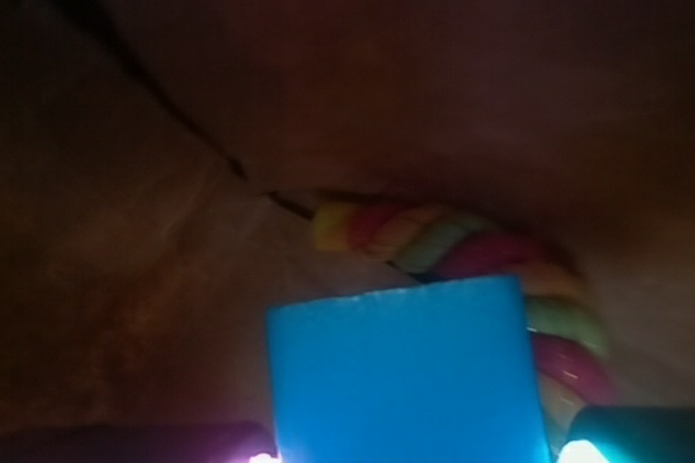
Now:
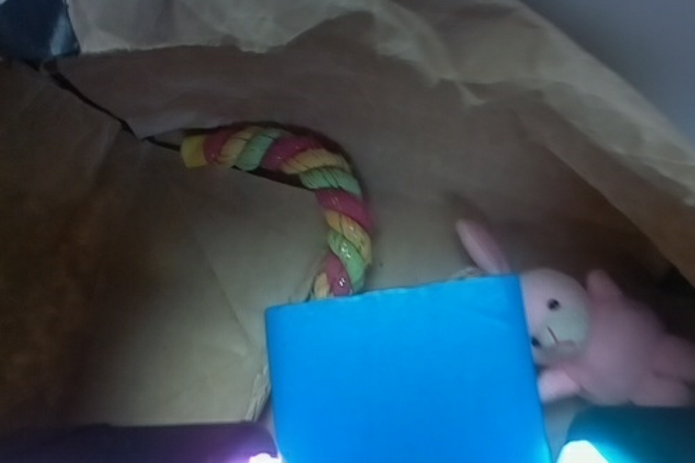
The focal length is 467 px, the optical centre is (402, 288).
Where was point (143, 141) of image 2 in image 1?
[261, 196]
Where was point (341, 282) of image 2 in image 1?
out of view
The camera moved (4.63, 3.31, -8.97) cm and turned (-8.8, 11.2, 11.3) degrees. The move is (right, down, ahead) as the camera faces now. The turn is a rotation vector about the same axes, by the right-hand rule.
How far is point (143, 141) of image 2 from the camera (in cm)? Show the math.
Same point in image 1: (261, 196)
Lens distortion: too large to triangulate
Depth ≈ 21.4 cm
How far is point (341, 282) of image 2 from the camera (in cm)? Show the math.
Same point in image 1: out of view, so can't triangulate
Depth ≈ 20.5 cm
